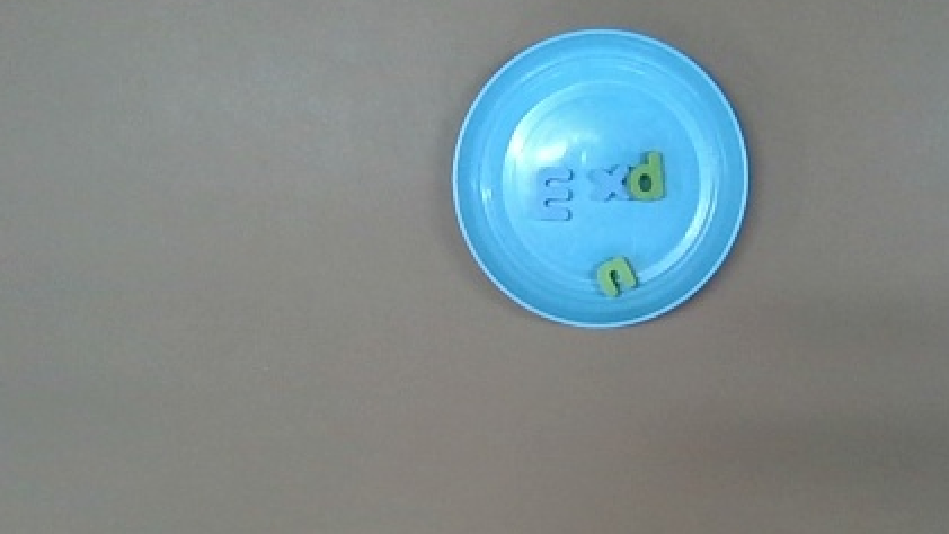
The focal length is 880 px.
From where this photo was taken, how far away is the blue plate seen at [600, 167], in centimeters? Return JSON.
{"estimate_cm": 60.5}

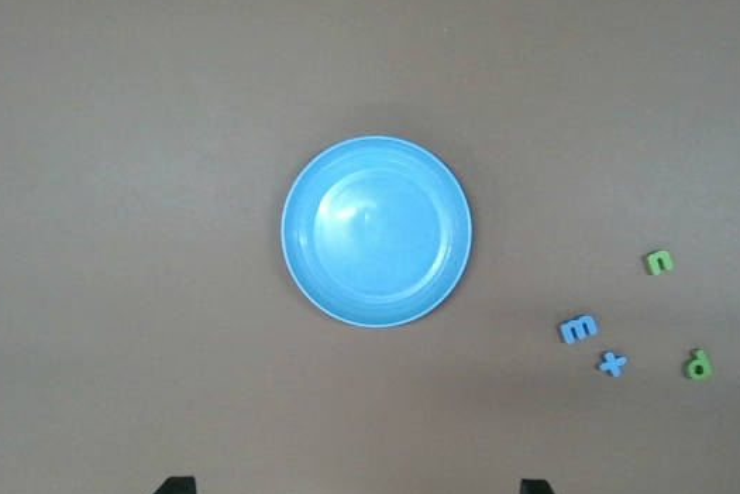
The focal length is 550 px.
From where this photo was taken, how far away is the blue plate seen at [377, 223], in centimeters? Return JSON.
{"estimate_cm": 58.9}

